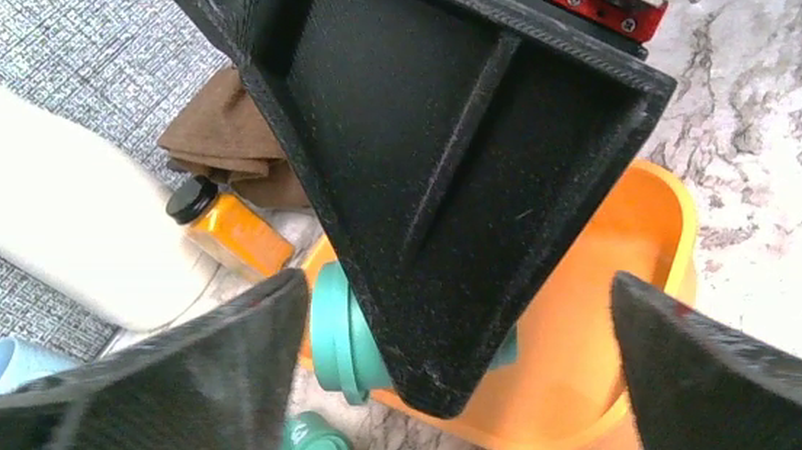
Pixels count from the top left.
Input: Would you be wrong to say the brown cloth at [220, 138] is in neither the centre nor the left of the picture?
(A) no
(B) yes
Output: (B)
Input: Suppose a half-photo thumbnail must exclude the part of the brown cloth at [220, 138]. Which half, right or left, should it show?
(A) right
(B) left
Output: (A)
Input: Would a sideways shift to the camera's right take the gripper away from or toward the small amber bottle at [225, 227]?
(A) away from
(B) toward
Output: (A)
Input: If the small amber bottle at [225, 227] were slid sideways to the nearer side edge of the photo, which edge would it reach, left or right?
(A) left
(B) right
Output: (A)
